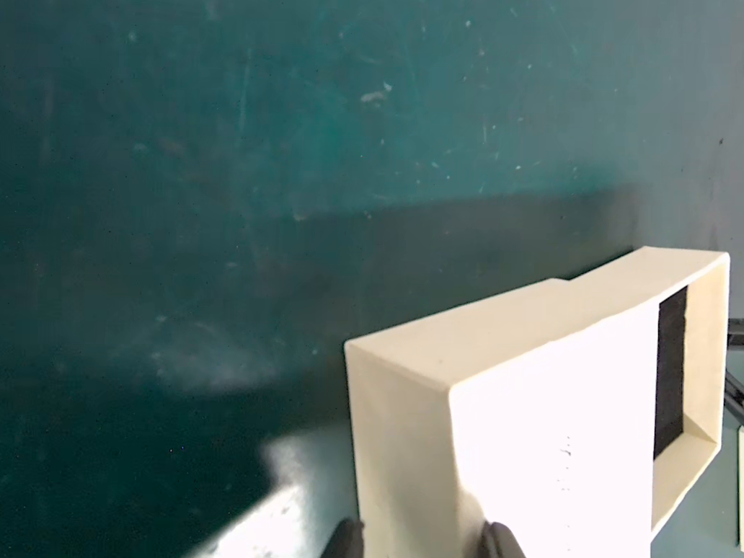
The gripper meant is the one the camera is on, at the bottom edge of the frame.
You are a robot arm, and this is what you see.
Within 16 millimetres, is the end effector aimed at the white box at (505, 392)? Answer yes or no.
no
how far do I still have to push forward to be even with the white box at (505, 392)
around 13 millimetres
